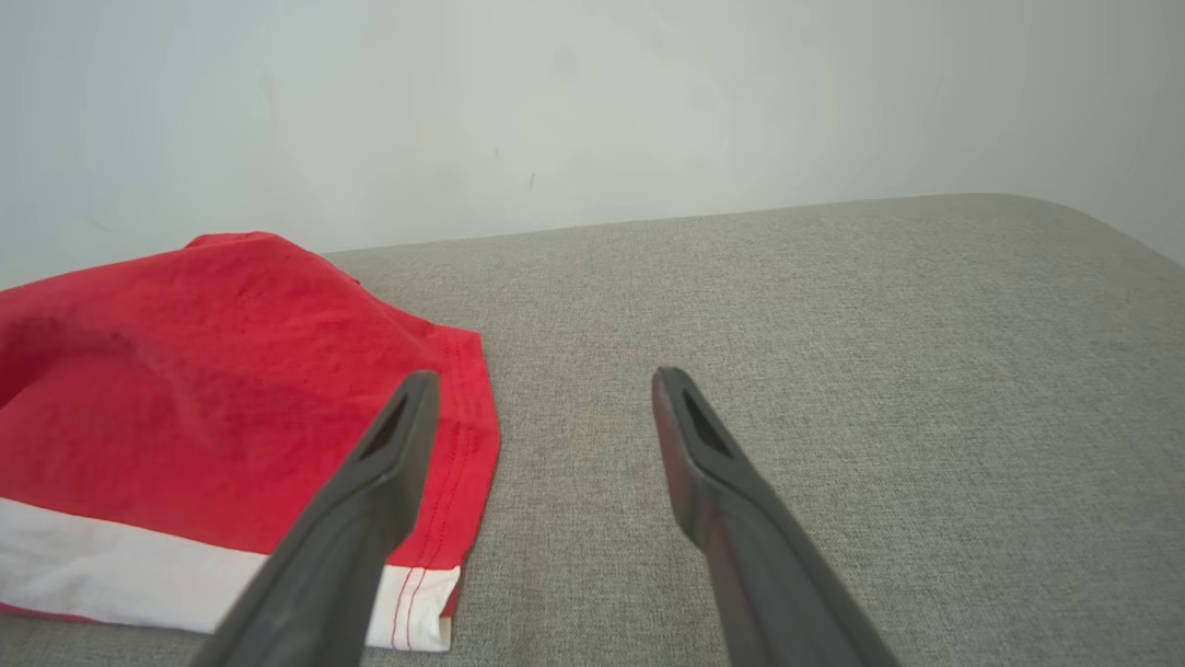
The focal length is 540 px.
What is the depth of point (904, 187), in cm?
54.5
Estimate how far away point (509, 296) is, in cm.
33.4
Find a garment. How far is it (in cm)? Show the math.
Pixel: (114, 460)
Edge pixels: (167, 625), (204, 237)
Size in the image = sqrt((204 - 167)**2 + (625 - 237)**2) = 390 px
Real size ~ 15.2 cm
Distance = focal length * real size / size in the image = 540 * 15.2 / 390 = 21.0 cm
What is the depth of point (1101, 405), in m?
0.209
